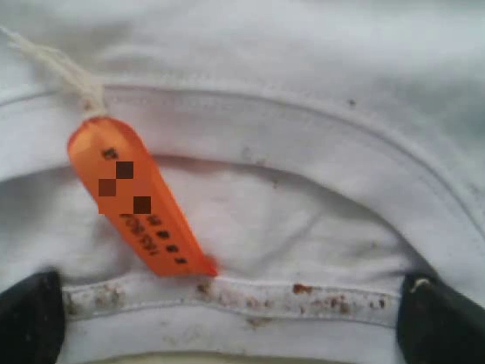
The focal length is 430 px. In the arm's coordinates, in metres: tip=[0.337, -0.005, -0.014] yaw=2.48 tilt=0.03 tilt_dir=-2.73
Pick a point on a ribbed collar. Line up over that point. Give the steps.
Ribbed collar: at (239, 306)
Going straight down, the gripper lands at: (234, 293)
Offset right in the picture ≈ 0.002 m
Offset up in the picture ≈ -0.005 m
Picture right, in the arm's axes = (cos(yaw), sin(yaw)) = (cos(2.48), sin(2.48)) = (-0.789, 0.614)
Picture up, in the arm's axes = (-sin(yaw), cos(yaw)) = (-0.614, -0.789)
Move = offset right × picture right + offset up × picture up = 0.002 × (-0.789, 0.614) + (-0.005) × (-0.614, -0.789) = (0.001, 0.005) m
New position = tip + move = (0.337, -0.005) + (0.001, 0.005) = (0.338, 0.000) m
Distance to move = √(0.001² + 0.005²) = 0.005 m
Lined up to begin with (within 0.02 m)? 0.005 < 0.02, so yes
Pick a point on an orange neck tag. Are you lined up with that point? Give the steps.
Orange neck tag: at (140, 201)
Going straight down, the gripper lands at: (234, 293)
Offset right in the picture ≈ -0.023 m
Offset up in the picture ≈ 0.033 m
Picture right, in the arm's axes = (cos(yaw), sin(yaw)) = (cos(2.48), sin(2.48)) = (-0.789, 0.614)
Picture up, in the arm's axes = (-sin(yaw), cos(yaw)) = (-0.614, -0.789)
Move = offset right × picture right + offset up × picture up = -0.023 × (-0.789, 0.614) + 0.033 × (-0.614, -0.789) = (-0.002, -0.040) m
New position = tip + move = (0.337, -0.005) + (-0.002, -0.040) = (0.335, -0.045) m
Distance to move = √((-0.002)² + (-0.040)²) = 0.040 m
Lined up (within 0.02 m)? 0.040 ≥ 0.02, so no
